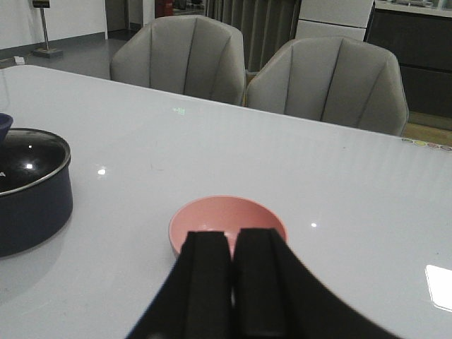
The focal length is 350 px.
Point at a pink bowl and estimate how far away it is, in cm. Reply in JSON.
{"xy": [227, 213], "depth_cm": 44.7}
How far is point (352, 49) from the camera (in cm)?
108.8
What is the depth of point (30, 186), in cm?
38.5
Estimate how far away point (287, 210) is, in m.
0.536
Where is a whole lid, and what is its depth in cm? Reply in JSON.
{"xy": [33, 155], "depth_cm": 51.2}
